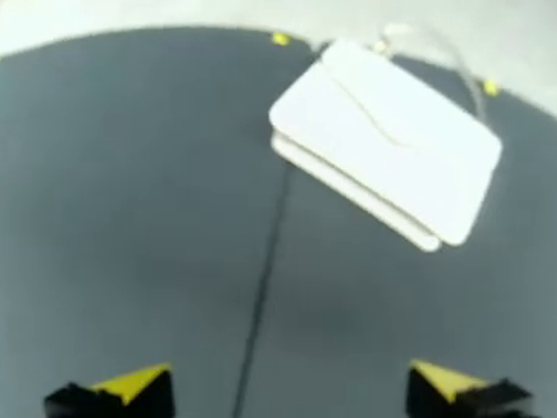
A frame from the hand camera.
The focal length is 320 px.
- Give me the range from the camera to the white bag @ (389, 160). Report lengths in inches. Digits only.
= 10.1
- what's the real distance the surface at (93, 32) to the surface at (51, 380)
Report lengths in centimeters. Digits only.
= 49.3
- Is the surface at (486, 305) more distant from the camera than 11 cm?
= yes
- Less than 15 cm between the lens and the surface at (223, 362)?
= no
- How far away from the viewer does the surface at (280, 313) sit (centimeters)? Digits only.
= 29.9
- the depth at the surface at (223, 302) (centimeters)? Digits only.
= 30.4
